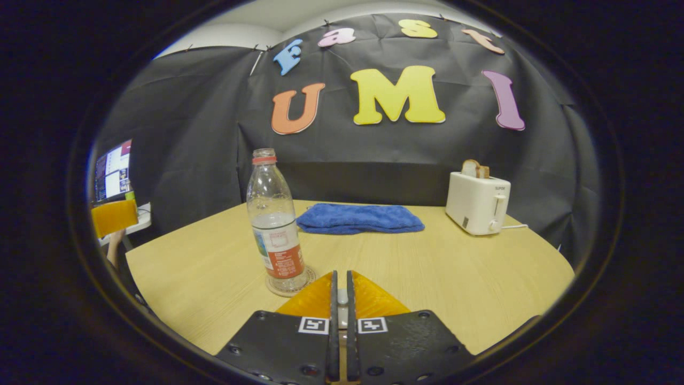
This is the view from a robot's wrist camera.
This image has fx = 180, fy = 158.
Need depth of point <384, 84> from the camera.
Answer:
Point <384, 84> has a depth from the camera of 543 mm.
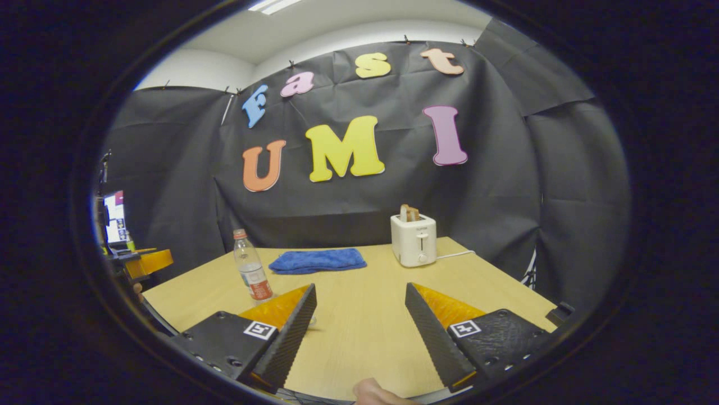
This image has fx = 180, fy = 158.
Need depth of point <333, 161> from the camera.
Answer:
Point <333, 161> has a depth from the camera of 794 mm.
